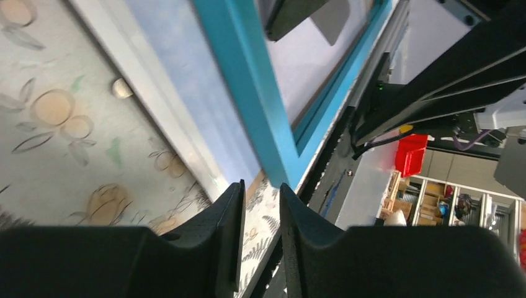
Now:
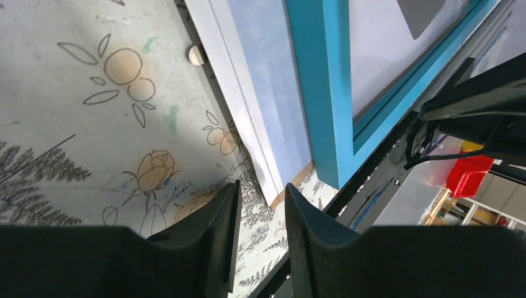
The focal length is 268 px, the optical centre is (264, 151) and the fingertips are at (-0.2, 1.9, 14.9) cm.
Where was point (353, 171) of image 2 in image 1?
[304, 171]
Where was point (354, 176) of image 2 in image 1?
[309, 175]
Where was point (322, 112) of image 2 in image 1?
[259, 121]
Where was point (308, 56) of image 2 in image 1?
[234, 74]
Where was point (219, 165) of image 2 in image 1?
[173, 189]
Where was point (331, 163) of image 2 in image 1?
[279, 168]
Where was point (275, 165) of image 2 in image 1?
[225, 181]
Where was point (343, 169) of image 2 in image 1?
[292, 171]
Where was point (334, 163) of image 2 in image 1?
[281, 168]
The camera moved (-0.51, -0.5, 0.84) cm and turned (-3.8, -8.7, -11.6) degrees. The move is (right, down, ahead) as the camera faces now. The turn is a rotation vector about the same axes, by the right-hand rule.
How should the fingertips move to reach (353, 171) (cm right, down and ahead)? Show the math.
In image 1: (304, 171)
Lens distortion: small
Without the rotation = (304, 171) rotated by (3.8, 8.7, 11.6) degrees = (343, 166)
Shift in x = 343 - 353 = -10 px
Pixels from centre = 343 - 264 = 79 px
Depth = (focal length * move right - pixels from centre * move ahead) / shift = (268 * (-0.51) - 79 * 0.84) / (-10) = (-136.68 - 66.36) / (-10) = -203.04 / (-10) = 20.3 cm
Right of the camera = (x - centre x) * depth / focal length = (353 - 264) * 20.3 / 268 = 6.7 cm
Down from the camera = (y - centre y) * depth / focal length = (171 - 151) * 20.3 / 268 = 1.5 cm
From the fingertips = (right, down, depth) - fingertips = (6.7, 1.5, 20.3) - (-0.2, 1.9, 14.9) = (6.9, -0.4, 5.4) cm
If I closed now, would that point be between the fingertips? no
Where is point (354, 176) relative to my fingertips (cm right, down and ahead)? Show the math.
In image 1: (309, 175)
Lens distortion: small
Without the rotation = (309, 175) rotated by (3.8, 8.7, 11.6) degrees = (347, 171)
Shift in x = 347 - 354 = -7 px, too small to triangulate
Estimated depth ≈ 29.3 cm
Right of the camera = (x - centre x) * depth / focal length = (354 - 264) * 29.3 / 268 = 9.8 cm
Down from the camera = (y - centre y) * depth / focal length = (176 - 151) * 29.3 / 268 = 2.7 cm
From the fingertips = (right, down, depth) - fingertips = (9.8, 2.7, 29.3) - (-0.2, 1.9, 14.9) = (10.0, 0.8, 14.4) cm
If I closed now, would that point be between the fingertips? no
